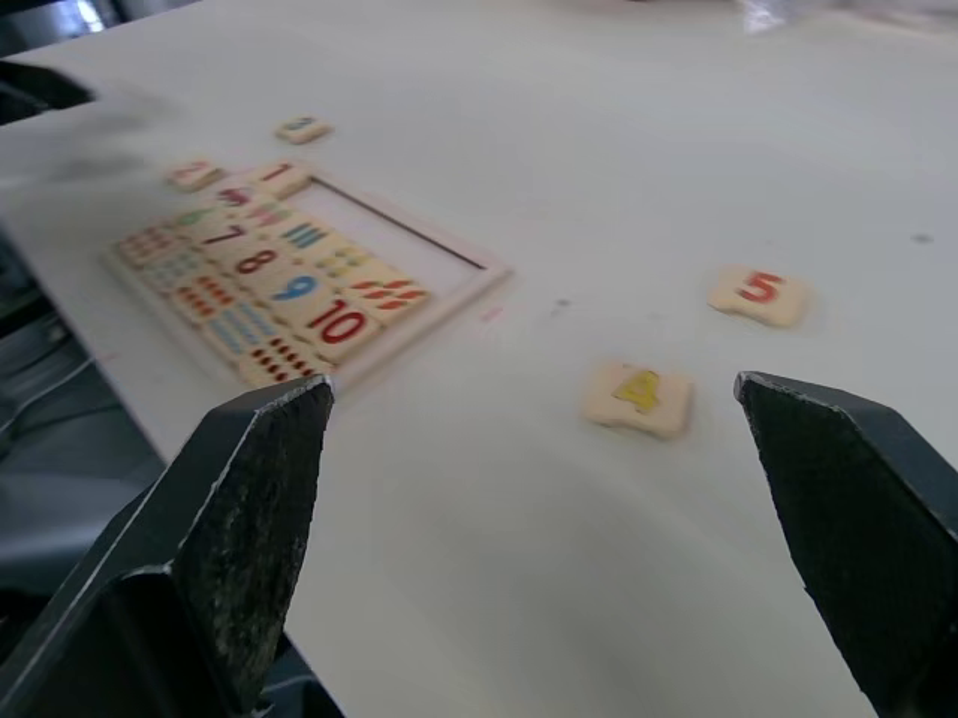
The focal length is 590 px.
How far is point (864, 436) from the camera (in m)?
0.069
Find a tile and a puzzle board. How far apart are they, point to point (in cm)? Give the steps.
Tile: pixel (773, 299), depth ≈ 23.5 cm
Puzzle board: pixel (321, 280), depth ≈ 27.6 cm
Offset across the image ≈ 19.5 cm
Depth offset = 27.6 - 23.5 = 4.1 cm
Straight-line distance = sqrt(offset across the image^2 + depth offset^2) = sqrt(19.5^2 + 4.1^2) = 19.9 cm
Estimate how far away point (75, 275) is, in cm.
31.4
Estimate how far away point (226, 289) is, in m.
0.280
